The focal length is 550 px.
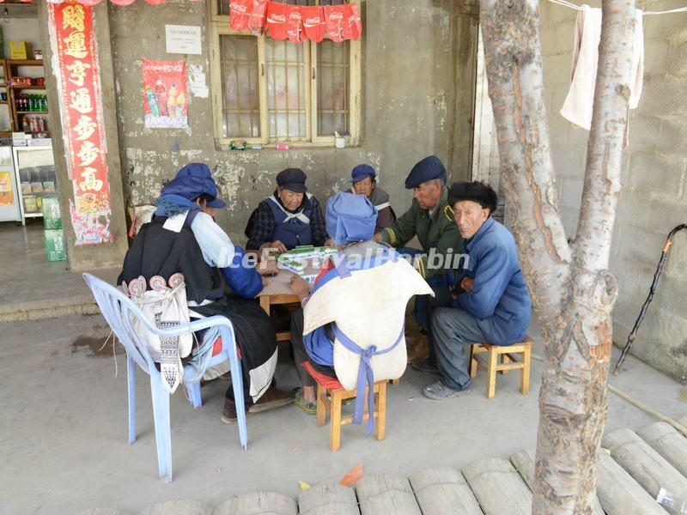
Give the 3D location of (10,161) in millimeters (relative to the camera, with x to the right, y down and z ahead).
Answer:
(-4803, -1382, 7879)

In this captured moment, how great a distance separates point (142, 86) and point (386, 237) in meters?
3.03

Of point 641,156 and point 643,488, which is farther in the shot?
point 641,156

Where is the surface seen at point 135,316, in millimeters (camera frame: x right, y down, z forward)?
(-1024, 289, 2686)

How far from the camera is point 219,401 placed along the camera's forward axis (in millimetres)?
3449

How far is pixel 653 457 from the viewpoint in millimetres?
2682

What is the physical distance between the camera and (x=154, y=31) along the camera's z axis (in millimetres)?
5461

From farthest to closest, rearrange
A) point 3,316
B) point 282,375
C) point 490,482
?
point 3,316
point 282,375
point 490,482

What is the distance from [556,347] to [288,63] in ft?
17.3

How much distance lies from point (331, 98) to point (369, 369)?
4306 mm

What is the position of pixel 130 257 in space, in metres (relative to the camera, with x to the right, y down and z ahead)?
(-1.08, 0.00, 2.76)

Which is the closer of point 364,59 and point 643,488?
point 643,488

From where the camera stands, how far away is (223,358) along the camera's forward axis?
286cm

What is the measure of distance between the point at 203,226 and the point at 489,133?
4741mm

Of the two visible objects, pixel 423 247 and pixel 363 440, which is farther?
pixel 423 247

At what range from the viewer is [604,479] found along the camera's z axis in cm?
249

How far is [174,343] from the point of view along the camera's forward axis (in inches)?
102

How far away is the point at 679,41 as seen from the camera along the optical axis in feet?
11.5

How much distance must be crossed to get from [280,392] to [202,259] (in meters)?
1.04

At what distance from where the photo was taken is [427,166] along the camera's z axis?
396 centimetres

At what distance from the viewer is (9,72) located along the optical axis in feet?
29.7

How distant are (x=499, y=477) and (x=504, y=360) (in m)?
1.43

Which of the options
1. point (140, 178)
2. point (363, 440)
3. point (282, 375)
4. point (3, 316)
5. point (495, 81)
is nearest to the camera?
point (495, 81)
